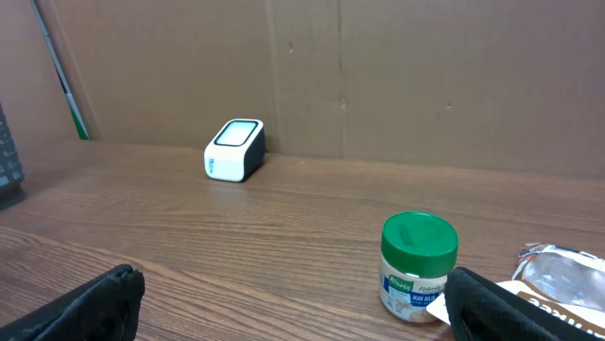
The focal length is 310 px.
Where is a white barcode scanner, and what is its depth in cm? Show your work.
Location: (233, 154)
Edge pixels: (205, 150), (265, 150)
Apparent size = 265 - 205 = 60 px
Real size ≈ 11.9 cm
Distance = focal length * real size / apparent size = 310 * 11.9 / 60 = 61.5 cm
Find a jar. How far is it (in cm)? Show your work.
Location: (419, 245)
Edge pixels: (411, 321), (423, 213)
Apparent size = sqrt((423 - 411)^2 + (321 - 213)^2) = 109 px
Real size ≈ 10.0 cm
Distance = focal length * real size / apparent size = 310 * 10.0 / 109 = 28.4 cm
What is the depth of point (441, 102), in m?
0.541
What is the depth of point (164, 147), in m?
0.813
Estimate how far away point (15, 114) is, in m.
0.834
